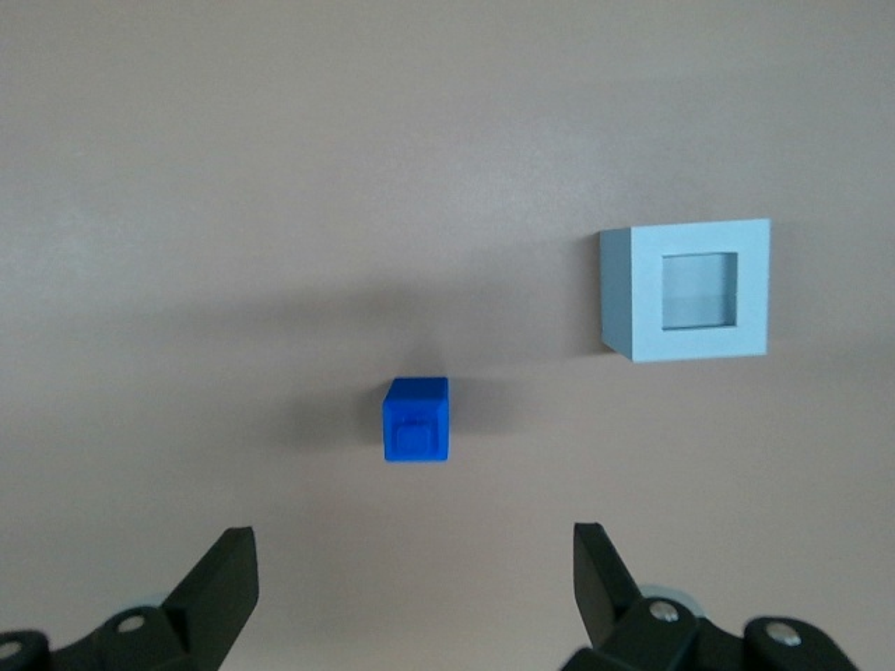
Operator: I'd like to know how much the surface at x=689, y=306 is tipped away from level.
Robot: around 1 degree
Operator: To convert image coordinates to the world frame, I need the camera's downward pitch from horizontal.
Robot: around 81 degrees
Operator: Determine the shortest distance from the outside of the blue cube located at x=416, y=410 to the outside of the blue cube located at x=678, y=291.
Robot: around 0.121 m
